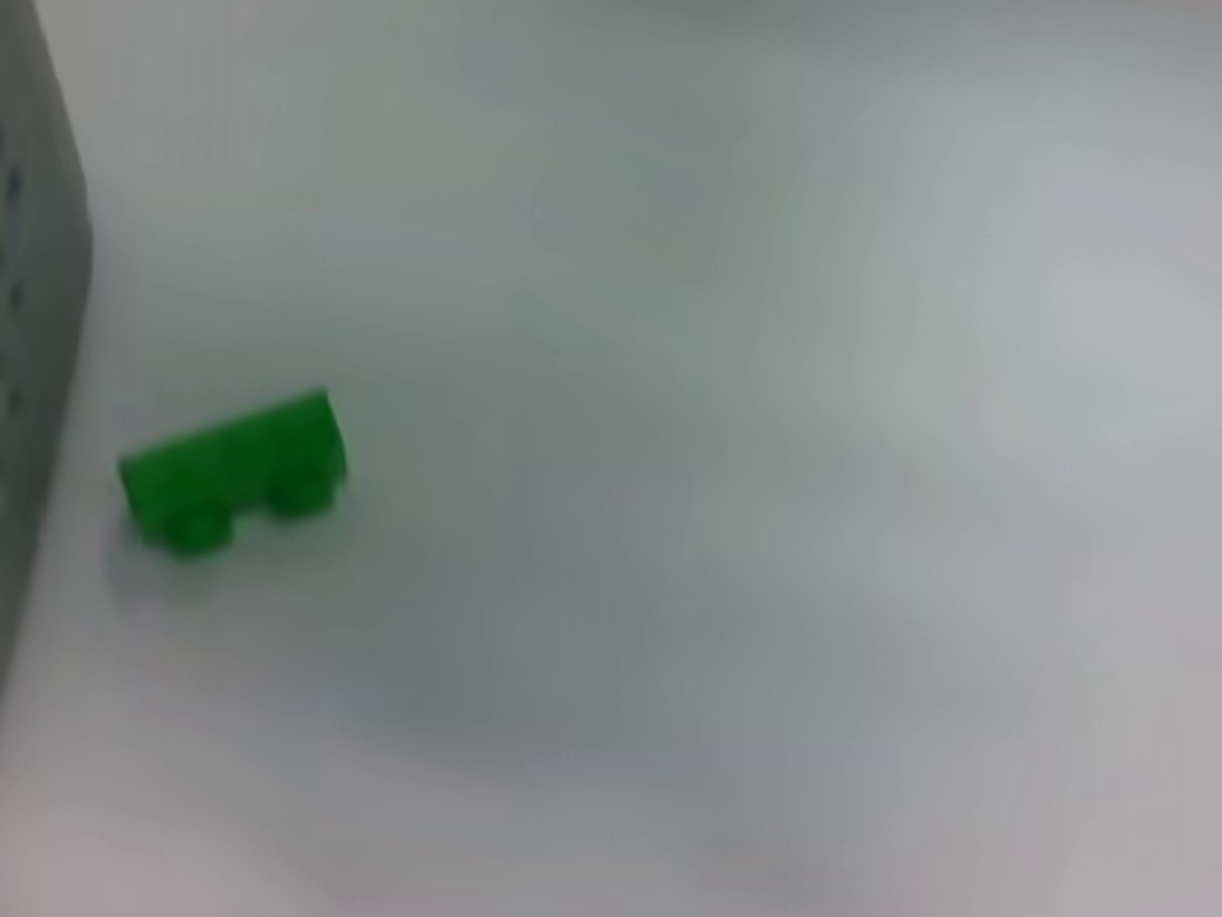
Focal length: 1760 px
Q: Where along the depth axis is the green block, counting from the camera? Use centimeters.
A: 25.1
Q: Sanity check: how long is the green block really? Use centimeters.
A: 3.2
